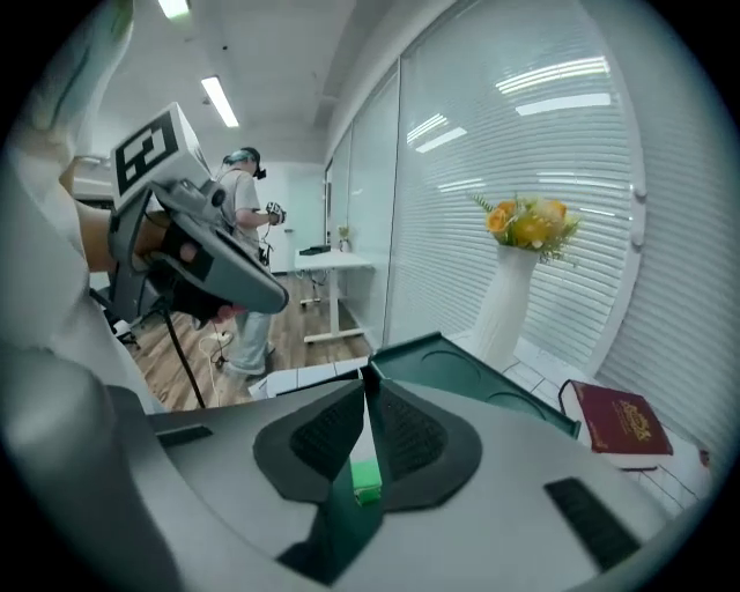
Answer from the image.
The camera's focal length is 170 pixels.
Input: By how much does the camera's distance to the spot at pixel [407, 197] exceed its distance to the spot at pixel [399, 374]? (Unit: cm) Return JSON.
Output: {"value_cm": 71.6}
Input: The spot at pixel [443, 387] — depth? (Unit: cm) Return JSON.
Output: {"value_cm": 18.5}
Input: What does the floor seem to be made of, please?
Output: It seems to be made of wood or wood-effect planks.
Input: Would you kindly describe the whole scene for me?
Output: This is a wide, fisheye view of a bright indoor room with glass partitions and blinds, seen from just behind a gripper. A table nearby holds a tray, a book and a vase of flowers, while another hand-held gripper with a square black-and-white marker is on the left. Further back, a person wearing headgear stands near a white table.
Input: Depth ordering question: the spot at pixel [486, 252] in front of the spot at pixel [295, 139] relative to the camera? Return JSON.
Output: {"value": true}
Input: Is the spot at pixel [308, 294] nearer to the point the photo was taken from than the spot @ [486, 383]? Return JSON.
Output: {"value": false}
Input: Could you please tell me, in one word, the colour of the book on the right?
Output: Red
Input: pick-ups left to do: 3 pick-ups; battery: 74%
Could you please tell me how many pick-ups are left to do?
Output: 3 pick-ups are left.
